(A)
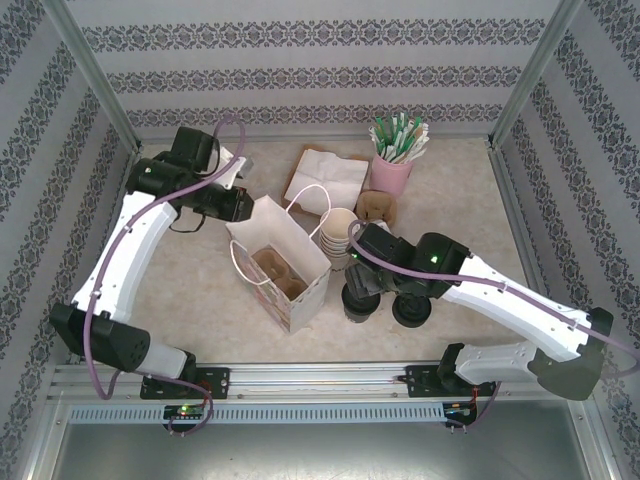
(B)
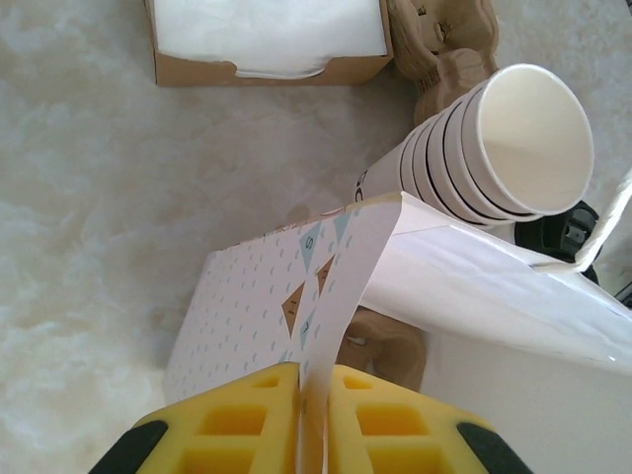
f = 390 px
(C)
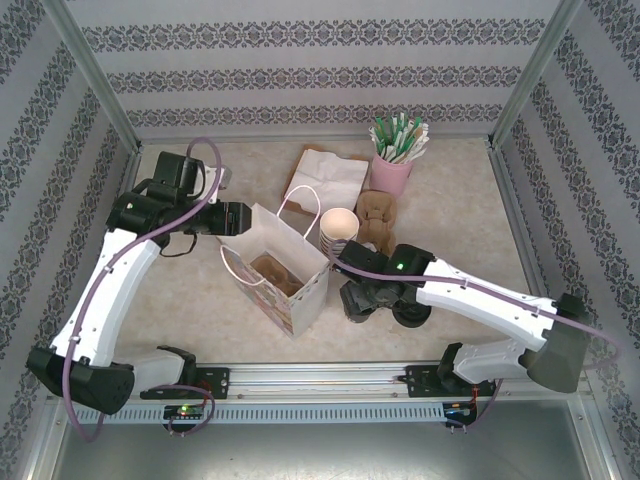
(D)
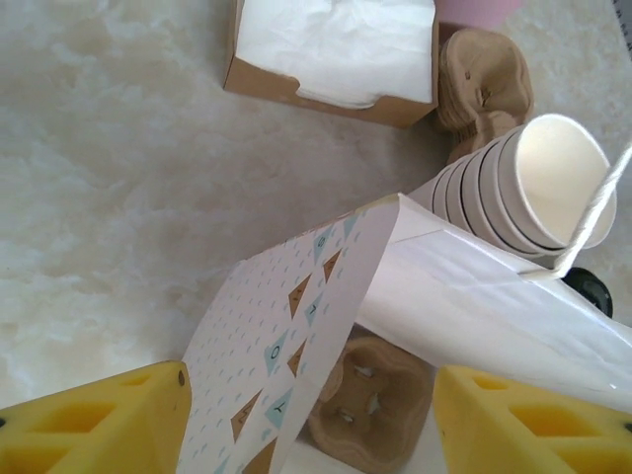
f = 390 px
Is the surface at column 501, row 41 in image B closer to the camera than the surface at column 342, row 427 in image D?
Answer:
no
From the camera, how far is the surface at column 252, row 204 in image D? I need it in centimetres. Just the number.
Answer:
37.0
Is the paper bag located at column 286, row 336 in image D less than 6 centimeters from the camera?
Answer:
no
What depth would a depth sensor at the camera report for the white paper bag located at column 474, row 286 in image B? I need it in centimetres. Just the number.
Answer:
16.1
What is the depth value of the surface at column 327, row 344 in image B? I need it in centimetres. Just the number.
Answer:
9.4
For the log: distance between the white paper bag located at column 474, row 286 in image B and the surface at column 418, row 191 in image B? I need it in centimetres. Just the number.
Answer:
11.9
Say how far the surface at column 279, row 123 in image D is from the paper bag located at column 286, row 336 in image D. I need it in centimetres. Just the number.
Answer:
29.5
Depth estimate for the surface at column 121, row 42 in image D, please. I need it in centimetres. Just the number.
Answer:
35.0
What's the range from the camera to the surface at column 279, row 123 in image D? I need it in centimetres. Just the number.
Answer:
39.0
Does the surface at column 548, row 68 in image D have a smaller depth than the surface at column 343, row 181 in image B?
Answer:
no
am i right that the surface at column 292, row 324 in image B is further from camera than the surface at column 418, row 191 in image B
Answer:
no
